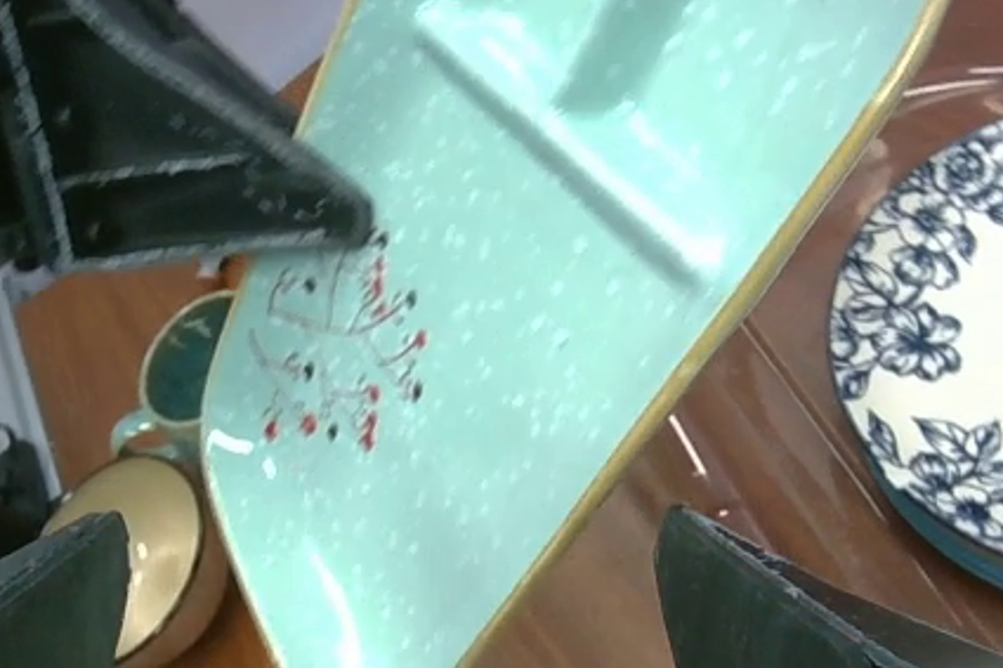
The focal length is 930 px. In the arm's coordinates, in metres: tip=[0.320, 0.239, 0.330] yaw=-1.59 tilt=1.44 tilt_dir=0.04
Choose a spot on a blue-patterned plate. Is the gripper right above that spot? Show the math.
Blue-patterned plate: pixel (985, 286)
Spot straight below the gripper: (496, 617)
Gap right in the image: about 0.150 m
Gap up in the image: about 0.190 m
Image right, in the arm's axes = (cos(yaw), sin(yaw)) = (cos(-1.59), sin(-1.59)) = (-0.019, -1.000)
Image up, in the arm's axes = (-sin(yaw), cos(yaw)) = (1.000, -0.019)
Move = gap right * image right + gap up * image up = 0.150 * (-0.019, -1.000) + 0.190 * (1.000, -0.019) = (0.187, -0.154) m
New position = tip + move = (0.320, 0.239) + (0.187, -0.154) = (0.507, 0.085) m
Length of the move = sqrt(0.187^2 + (-0.154)^2) = 0.242 m
Lined up (within 0.02 m)? 0.242 >= 0.02, so no
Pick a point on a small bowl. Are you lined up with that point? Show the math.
Small bowl: pixel (168, 562)
Spot straight below the gripper: (496, 617)
Gap right in the image: about -0.294 m
Gap up in the image: about 0.157 m
Image right, in the arm's axes = (cos(yaw), sin(yaw)) = (cos(-1.59), sin(-1.59)) = (-0.019, -1.000)
Image up, in the arm's axes = (-sin(yaw), cos(yaw)) = (1.000, -0.019)
Move = gap right * image right + gap up * image up = -0.294 * (-0.019, -1.000) + 0.157 * (1.000, -0.019) = (0.163, 0.291) m
New position = tip + move = (0.320, 0.239) + (0.163, 0.291) = (0.483, 0.530) m
Length of the move = sqrt(0.163^2 + 0.291^2) = 0.334 m
Lined up (within 0.02 m)? 0.334 >= 0.02, so no
